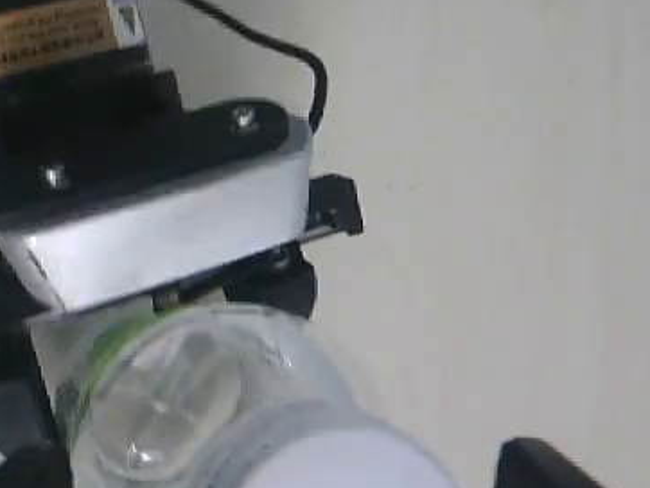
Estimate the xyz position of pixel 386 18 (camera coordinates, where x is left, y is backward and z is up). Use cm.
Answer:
(-2.9, -42.3, 10.6)

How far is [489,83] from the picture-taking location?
0.441m

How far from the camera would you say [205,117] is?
0.702 feet

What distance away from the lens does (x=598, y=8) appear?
480 millimetres

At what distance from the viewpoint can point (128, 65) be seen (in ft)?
0.825

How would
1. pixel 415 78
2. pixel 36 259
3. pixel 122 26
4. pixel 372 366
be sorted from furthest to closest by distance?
1. pixel 415 78
2. pixel 372 366
3. pixel 122 26
4. pixel 36 259

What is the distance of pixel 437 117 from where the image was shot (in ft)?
1.394

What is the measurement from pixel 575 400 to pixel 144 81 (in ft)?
0.892

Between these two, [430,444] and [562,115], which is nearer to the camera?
[430,444]

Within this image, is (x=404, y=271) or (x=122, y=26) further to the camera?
(x=404, y=271)

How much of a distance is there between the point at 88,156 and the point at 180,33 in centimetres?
18.9

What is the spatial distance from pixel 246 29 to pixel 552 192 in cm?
17.0

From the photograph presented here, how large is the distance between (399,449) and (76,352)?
23.1 cm

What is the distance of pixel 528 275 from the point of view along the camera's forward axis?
1.406 ft

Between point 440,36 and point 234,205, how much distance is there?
10.19 inches

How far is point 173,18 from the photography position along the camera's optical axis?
0.378m

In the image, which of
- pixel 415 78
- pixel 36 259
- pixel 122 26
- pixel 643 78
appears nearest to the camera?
pixel 36 259

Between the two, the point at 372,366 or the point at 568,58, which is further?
the point at 568,58

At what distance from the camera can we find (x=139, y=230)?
197 millimetres

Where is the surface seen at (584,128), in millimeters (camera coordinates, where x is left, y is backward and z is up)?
(-131, -461, 59)

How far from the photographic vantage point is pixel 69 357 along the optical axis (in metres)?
0.332

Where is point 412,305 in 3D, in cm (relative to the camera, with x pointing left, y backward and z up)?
(-3.9, -39.9, -2.8)

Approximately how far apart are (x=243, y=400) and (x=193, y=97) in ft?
0.776
